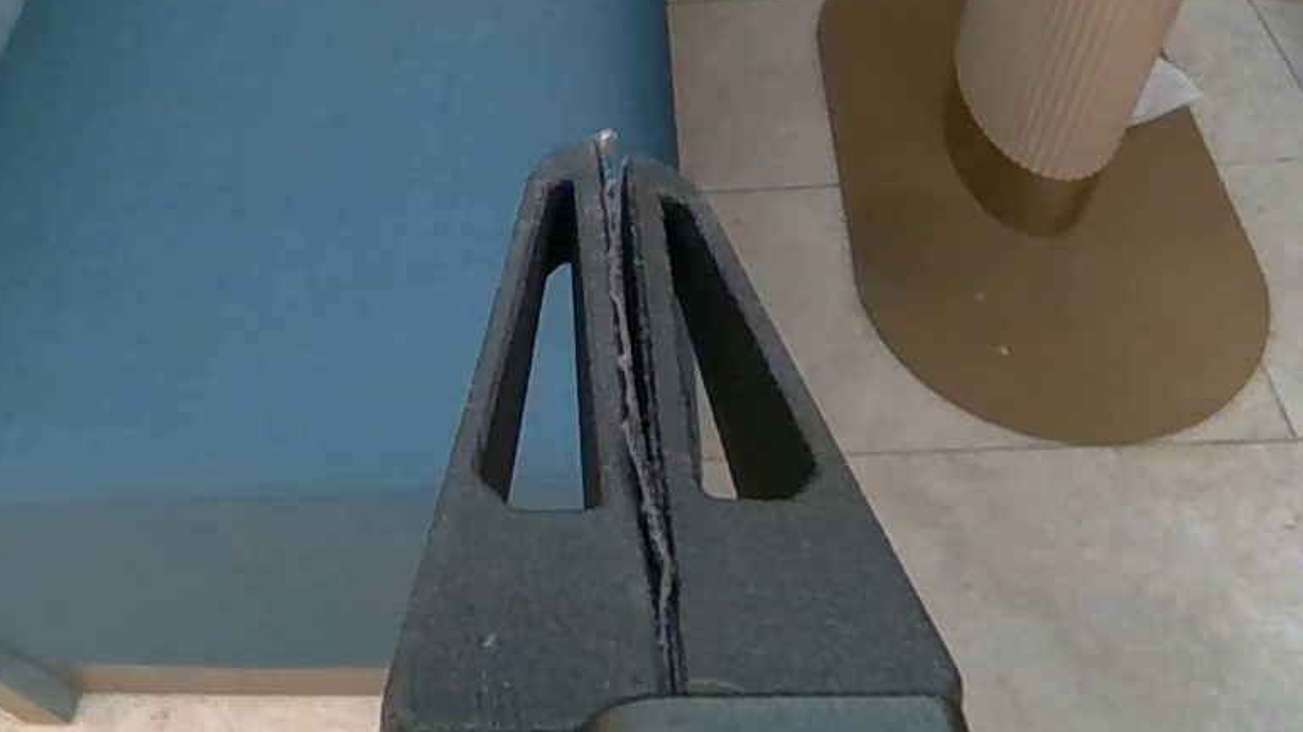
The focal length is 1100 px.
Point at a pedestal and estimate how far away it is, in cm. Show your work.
Location: (1060, 279)
Edge pixels: (850, 242), (1203, 143)
Size in the image = sqrt((1203 - 850)^2 + (242 - 143)^2) = 367 px
Actual size: about 43.0 cm
Depth = focal length * actual size / size in the image = 1100 * 43.0 / 367 = 128.9 cm
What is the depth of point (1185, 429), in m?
1.06
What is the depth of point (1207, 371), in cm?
109.4
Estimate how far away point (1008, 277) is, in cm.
118.6
